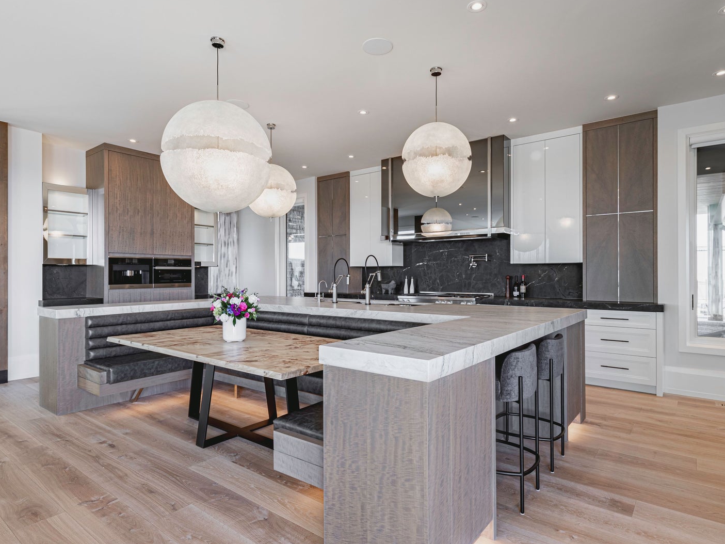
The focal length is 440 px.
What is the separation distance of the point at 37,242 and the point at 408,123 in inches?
175

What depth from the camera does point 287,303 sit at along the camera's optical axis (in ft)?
12.4

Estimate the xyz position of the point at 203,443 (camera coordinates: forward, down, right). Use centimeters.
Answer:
(284, 111, -103)

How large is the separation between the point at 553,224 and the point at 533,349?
10.7ft

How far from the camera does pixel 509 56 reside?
3234 millimetres

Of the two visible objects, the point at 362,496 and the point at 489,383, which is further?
the point at 489,383

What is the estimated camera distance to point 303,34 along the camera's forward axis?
9.68ft

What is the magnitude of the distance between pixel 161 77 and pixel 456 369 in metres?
3.46

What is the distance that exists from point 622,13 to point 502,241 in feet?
10.3

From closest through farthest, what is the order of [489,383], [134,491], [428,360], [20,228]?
[428,360], [489,383], [134,491], [20,228]

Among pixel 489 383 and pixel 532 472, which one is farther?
pixel 532 472

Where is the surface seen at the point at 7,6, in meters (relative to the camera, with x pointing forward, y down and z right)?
(2.65, -1.61, -2.16)

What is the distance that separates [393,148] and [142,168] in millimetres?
3329

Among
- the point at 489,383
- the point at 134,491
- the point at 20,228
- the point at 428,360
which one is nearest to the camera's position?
the point at 428,360

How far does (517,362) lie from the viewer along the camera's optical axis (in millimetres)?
2039

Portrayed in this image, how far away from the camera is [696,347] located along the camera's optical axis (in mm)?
4080

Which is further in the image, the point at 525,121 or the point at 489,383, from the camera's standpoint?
the point at 525,121

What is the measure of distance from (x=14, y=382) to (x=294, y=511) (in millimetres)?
4305

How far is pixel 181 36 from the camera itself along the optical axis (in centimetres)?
297

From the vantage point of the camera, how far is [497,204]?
507cm

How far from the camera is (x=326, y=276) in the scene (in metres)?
7.17

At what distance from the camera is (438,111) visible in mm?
4396

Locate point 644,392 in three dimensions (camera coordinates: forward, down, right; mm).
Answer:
(4208, 1148, 2705)
